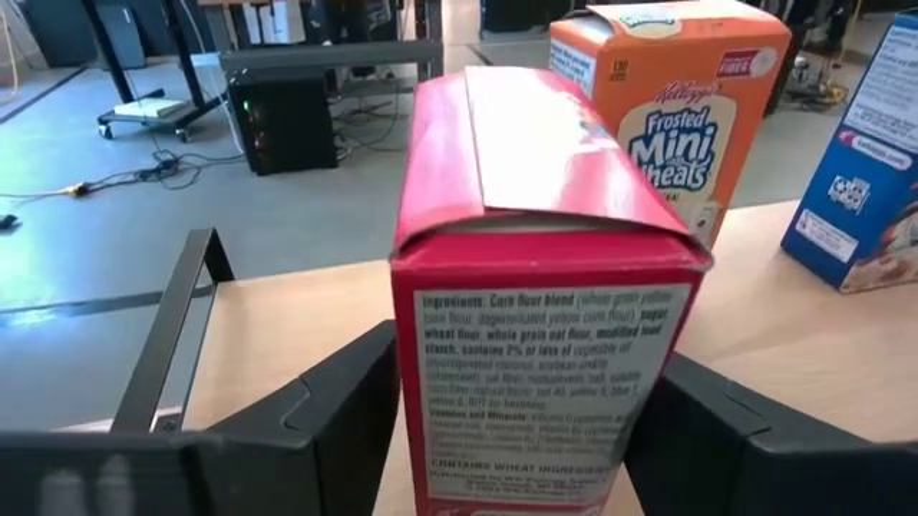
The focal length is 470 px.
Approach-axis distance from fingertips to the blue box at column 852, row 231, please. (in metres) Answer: Roughly 0.113 metres.
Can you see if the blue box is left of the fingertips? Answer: Nope.
